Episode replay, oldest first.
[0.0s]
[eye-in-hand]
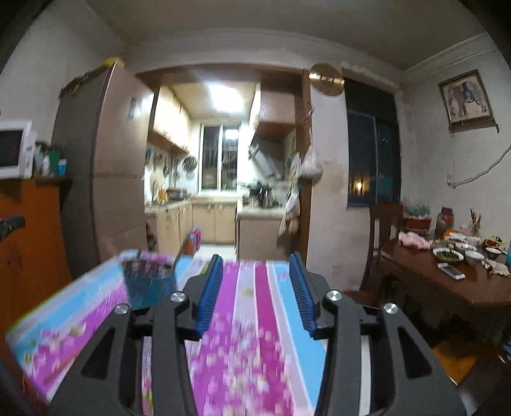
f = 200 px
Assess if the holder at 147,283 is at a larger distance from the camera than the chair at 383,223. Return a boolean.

false

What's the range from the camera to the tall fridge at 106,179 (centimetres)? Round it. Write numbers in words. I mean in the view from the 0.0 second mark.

eighty-five centimetres

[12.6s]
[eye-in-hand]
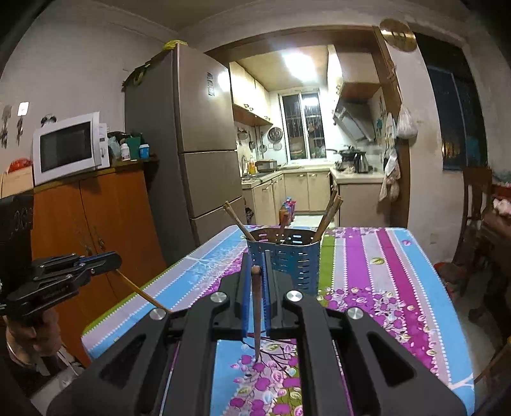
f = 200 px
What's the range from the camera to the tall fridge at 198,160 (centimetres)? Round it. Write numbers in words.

one hundred two centimetres

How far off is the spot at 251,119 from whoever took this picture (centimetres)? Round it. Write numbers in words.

two hundred seventy-nine centimetres

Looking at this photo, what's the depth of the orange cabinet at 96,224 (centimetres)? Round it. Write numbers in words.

sixty-seven centimetres

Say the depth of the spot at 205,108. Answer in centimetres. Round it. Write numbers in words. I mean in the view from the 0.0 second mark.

two hundred ninety-one centimetres

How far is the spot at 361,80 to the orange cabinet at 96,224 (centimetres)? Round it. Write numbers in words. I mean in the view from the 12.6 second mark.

two hundred fourteen centimetres

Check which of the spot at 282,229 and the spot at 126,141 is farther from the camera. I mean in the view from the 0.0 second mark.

the spot at 282,229

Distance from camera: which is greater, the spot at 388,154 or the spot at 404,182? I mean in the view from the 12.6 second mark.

the spot at 388,154

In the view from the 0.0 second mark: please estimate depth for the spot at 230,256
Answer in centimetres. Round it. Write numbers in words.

two hundred eighty-one centimetres

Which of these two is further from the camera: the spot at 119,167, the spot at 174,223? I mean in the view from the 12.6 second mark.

the spot at 174,223

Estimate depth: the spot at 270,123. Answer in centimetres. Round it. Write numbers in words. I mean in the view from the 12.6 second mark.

three hundred twenty-six centimetres

